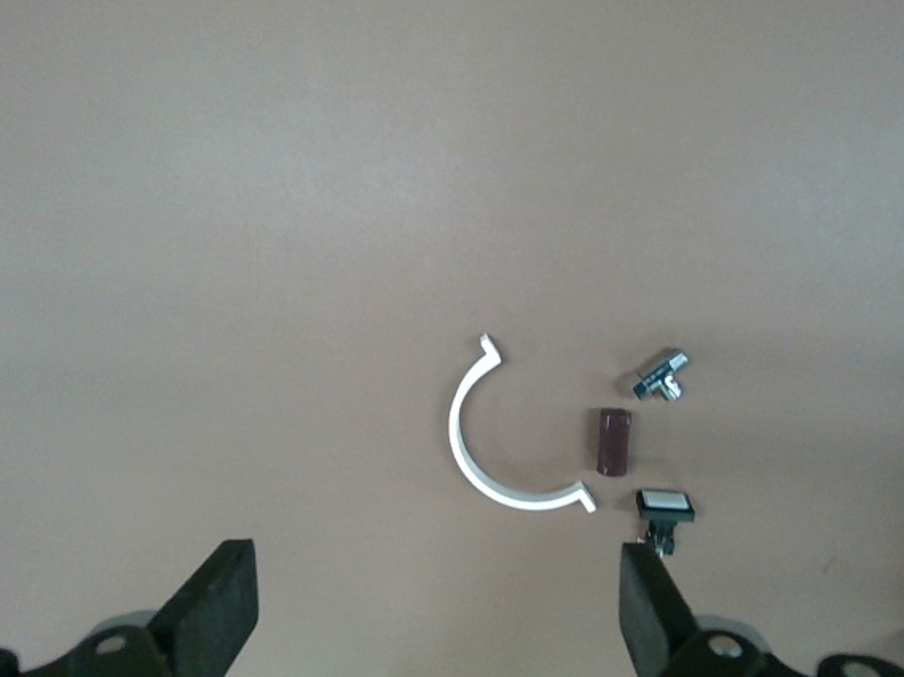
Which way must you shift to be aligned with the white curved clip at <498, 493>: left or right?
right
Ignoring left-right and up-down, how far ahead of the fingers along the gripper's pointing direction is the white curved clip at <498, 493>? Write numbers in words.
forty-three centimetres
